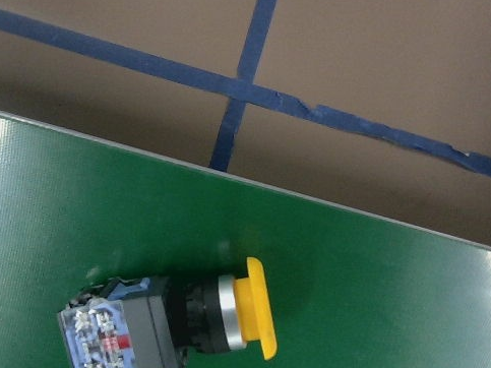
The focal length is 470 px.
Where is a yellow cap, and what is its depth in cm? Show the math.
Pixel: (251, 295)
Opposite edges: (237, 312), (270, 306)
Size in pixels = √((270 - 237)² + (312 - 306)²) = 34 px
True size ≈ 1.2 cm
Distance = focal length × true size / size in pixels = 470 × 1.2 / 34 = 16.6 cm
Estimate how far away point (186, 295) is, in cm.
17.5
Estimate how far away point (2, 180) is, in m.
0.188
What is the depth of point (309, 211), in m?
0.192
